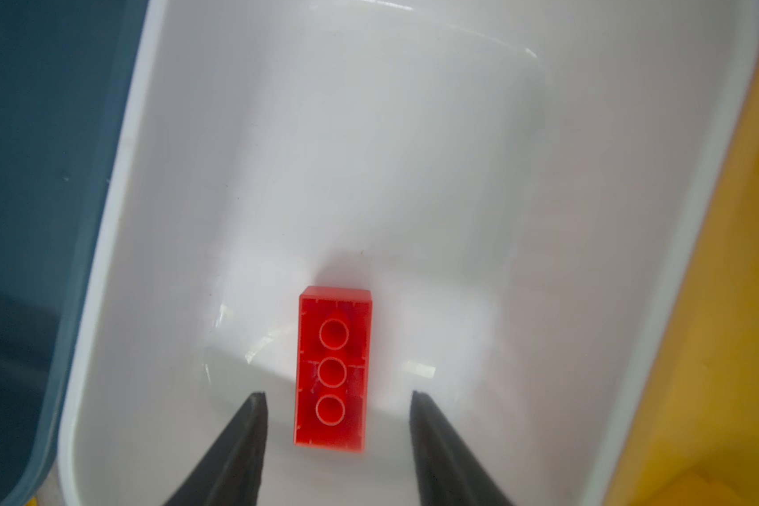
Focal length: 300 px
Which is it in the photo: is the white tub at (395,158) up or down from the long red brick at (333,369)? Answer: up
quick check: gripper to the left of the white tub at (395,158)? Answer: yep
